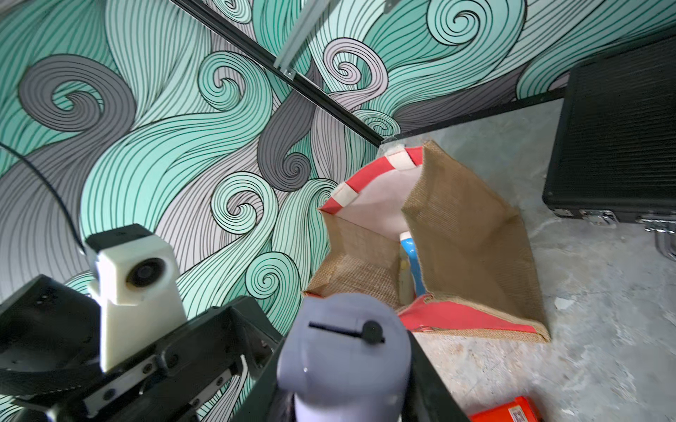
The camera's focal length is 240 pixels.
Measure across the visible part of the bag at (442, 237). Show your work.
Physical size ≈ 32.1 cm
Endpoints: (326, 227), (529, 246)
Apparent size = √((529 - 326)² + (246 - 227)²) = 204 px
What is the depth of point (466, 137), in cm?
54.0
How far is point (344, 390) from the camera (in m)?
0.065
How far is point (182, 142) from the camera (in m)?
0.572
